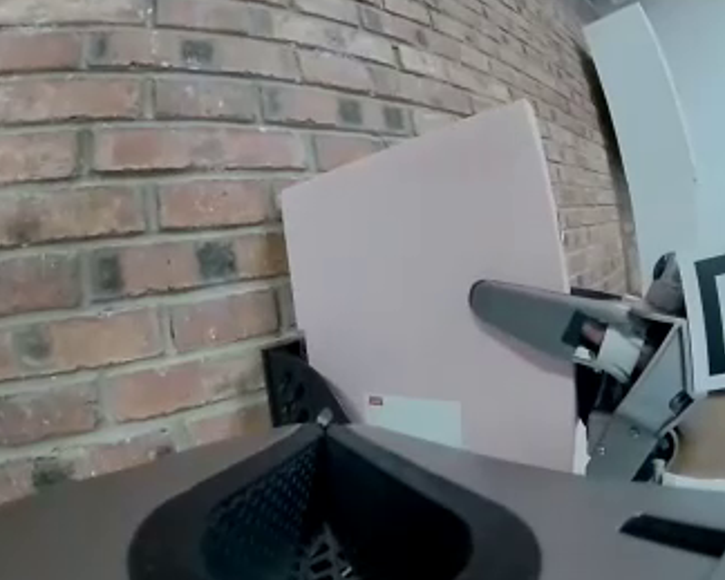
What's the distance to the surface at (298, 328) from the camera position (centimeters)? 34.0 cm
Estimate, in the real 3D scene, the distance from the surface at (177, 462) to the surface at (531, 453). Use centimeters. 22.2 cm
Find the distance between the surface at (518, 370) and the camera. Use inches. 8.5 in
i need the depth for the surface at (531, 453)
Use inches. 8.4 in
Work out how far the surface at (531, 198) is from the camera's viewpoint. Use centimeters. 20.3 cm
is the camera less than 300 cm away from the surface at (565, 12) yes
